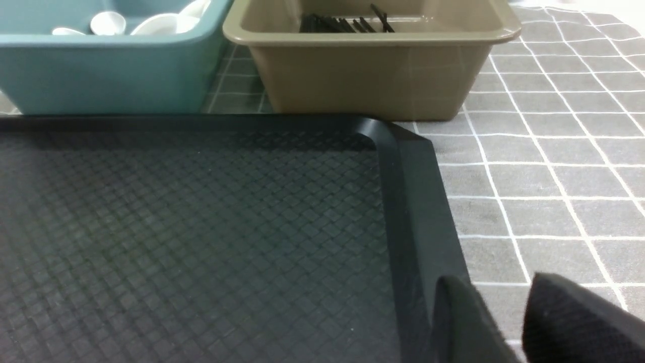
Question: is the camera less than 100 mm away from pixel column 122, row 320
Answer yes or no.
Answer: no

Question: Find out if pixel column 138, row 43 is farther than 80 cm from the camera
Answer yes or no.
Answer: no

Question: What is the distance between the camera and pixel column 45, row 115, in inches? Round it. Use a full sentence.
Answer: The range from the camera to pixel column 45, row 115 is 16 in.

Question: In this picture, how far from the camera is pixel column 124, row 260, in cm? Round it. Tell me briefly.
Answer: The depth of pixel column 124, row 260 is 29 cm.

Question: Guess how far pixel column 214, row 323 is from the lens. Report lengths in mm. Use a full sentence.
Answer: From the lens, pixel column 214, row 323 is about 258 mm away.

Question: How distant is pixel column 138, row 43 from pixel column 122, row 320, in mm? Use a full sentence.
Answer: A straight line from pixel column 122, row 320 to pixel column 138, row 43 would be 202 mm long.

